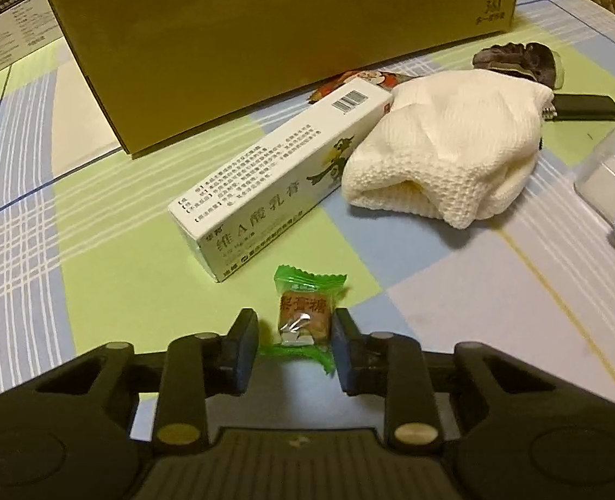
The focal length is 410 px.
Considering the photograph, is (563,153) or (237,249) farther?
(563,153)

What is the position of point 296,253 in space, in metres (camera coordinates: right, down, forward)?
(-0.005, 0.002, 0.199)

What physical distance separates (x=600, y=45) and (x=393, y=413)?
0.42 m

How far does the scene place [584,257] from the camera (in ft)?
0.59

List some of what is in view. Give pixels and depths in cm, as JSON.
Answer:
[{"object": "sock", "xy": [445, 147], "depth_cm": 16.4}, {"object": "box", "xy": [287, 5], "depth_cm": 20.4}, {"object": "carton", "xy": [266, 185], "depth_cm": 17.4}, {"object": "scrunchie", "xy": [521, 62], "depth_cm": 21.2}, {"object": "counter", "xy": [10, 228], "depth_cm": 22.4}, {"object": "candy", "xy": [306, 315], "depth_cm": 15.5}]

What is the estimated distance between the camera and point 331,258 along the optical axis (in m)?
0.20

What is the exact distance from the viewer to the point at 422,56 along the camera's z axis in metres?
0.28

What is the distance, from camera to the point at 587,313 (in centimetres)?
16.5

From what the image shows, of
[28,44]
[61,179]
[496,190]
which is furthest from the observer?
[28,44]

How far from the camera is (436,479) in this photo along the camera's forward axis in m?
0.05

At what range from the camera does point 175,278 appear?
0.20 metres

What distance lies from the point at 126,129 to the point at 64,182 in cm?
6.4

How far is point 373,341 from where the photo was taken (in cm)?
11.0

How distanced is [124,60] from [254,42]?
3.06 inches

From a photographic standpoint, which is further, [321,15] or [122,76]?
[321,15]

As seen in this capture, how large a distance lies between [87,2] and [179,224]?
12.3cm

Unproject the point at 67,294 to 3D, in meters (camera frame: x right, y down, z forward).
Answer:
(-0.132, 0.027, 0.196)

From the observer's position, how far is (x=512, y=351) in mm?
162
